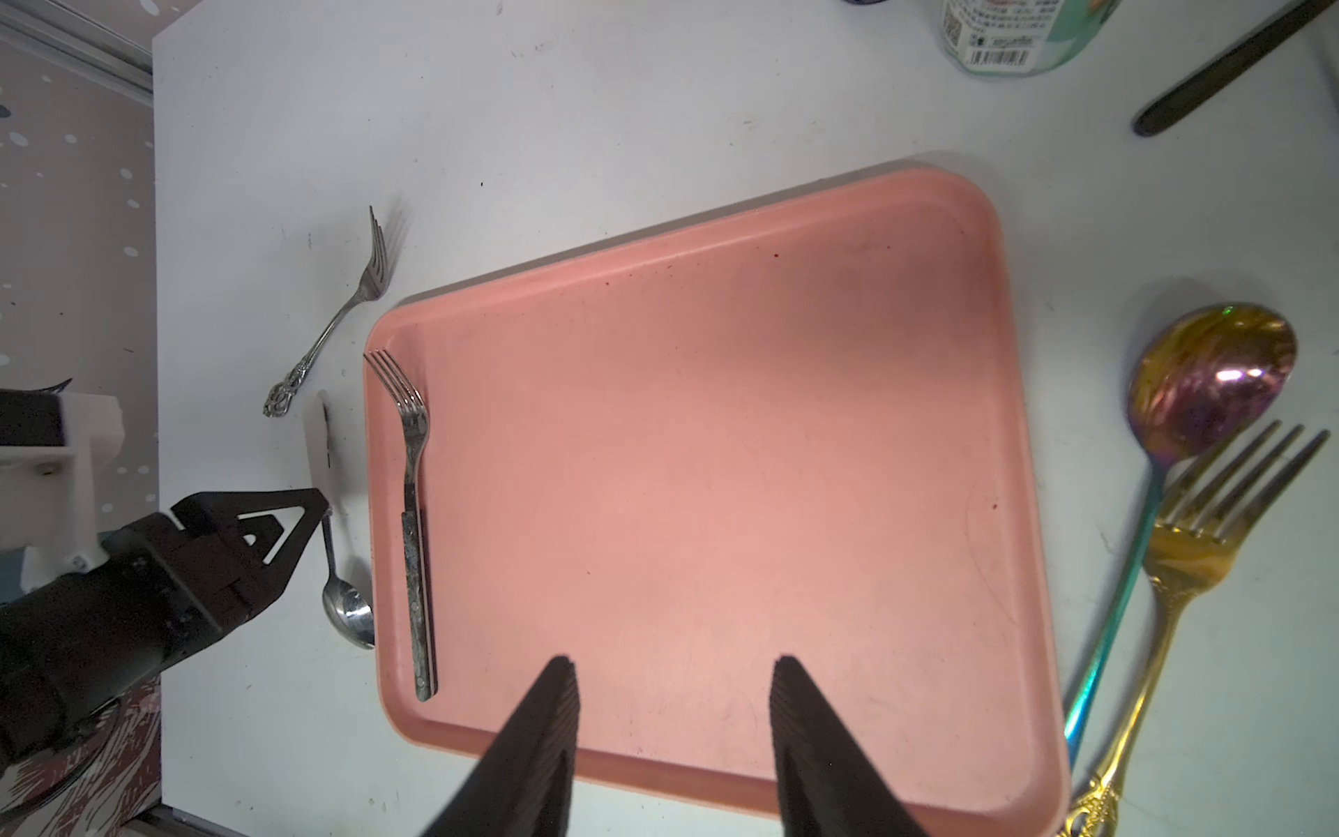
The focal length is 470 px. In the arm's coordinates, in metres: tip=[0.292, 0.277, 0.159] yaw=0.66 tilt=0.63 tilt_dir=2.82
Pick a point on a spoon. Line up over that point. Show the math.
Spoon: at (1215, 367)
Where the gripper would land: (787, 542)
Offset right in the picture ≈ 0.151 m
Offset up in the picture ≈ 0.070 m
Picture right, in the arm's axes = (cos(yaw), sin(yaw)) = (cos(0.66), sin(0.66)) = (0.790, 0.613)
Picture up, in the arm's axes = (-sin(yaw), cos(yaw)) = (-0.613, 0.790)
Move = offset right × picture right + offset up × picture up = 0.151 × (0.790, 0.613) + 0.070 × (-0.613, 0.790) = (0.076, 0.148) m
New position = tip + move = (0.292, 0.277) + (0.076, 0.148) = (0.368, 0.425) m
Length of the move = √(0.076² + 0.148²) = 0.166 m
Lined up to begin with (within 0.02 m)? 0.166 ≥ 0.02, so no
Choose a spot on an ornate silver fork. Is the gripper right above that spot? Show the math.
Ornate silver fork: at (374, 280)
Where the gripper would land: (787, 542)
Offset right in the picture ≈ -0.297 m
Offset up in the picture ≈ 0.154 m
Picture right, in the arm's axes = (cos(yaw), sin(yaw)) = (cos(0.66), sin(0.66)) = (0.790, 0.613)
Picture up, in the arm's axes = (-sin(yaw), cos(yaw)) = (-0.613, 0.790)
Move = offset right × picture right + offset up × picture up = -0.297 × (0.790, 0.613) + 0.154 × (-0.613, 0.790) = (-0.329, -0.060) m
New position = tip + move = (0.292, 0.277) + (-0.329, -0.060) = (-0.037, 0.217) m
Length of the move = √((-0.329)² + (-0.060)²) = 0.334 m
Lined up (within 0.02 m)? 0.334 ≥ 0.02, so no
